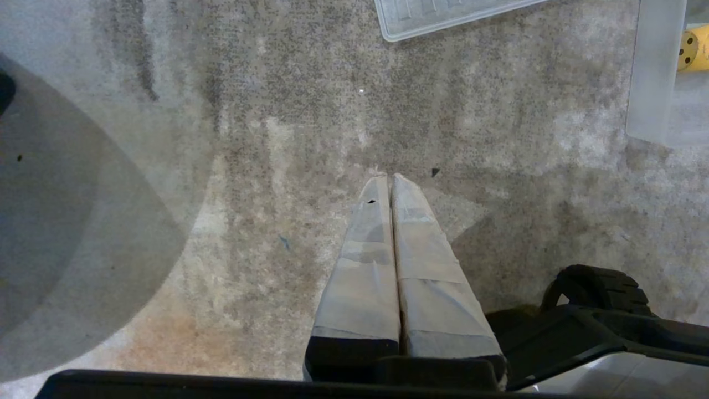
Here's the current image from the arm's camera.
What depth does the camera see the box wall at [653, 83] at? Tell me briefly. From where the picture was taken, the box wall at [653, 83] is about 445 mm away.
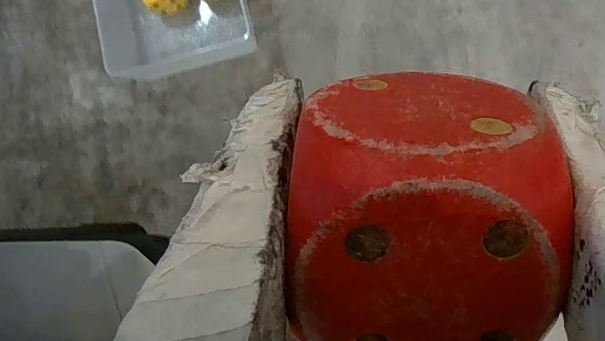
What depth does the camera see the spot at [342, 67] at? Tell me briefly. From where the picture was taken, the spot at [342, 67] is about 689 mm away.
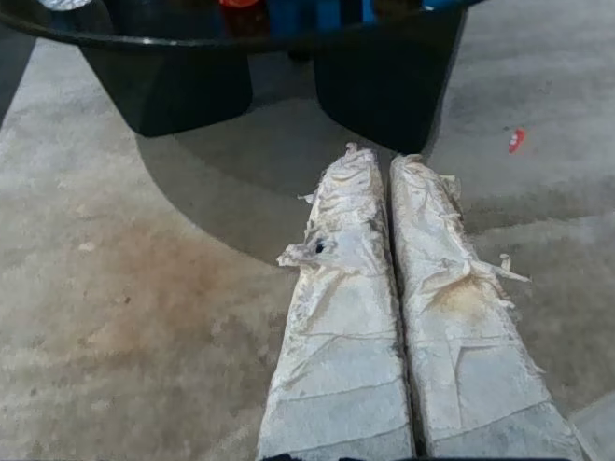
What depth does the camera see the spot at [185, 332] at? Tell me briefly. From where the picture was taken, the spot at [185, 332] is about 886 mm away.
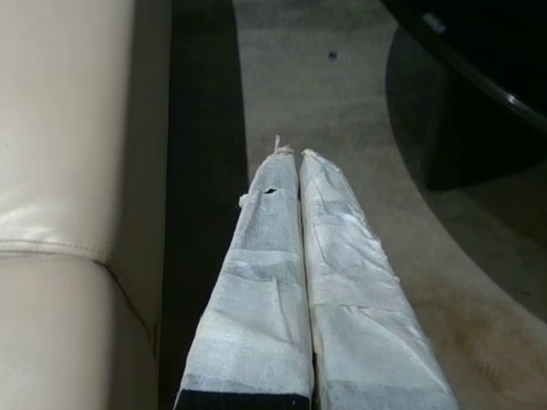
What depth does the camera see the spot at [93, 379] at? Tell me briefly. From where the picture was taken, the spot at [93, 379] is about 331 mm away.
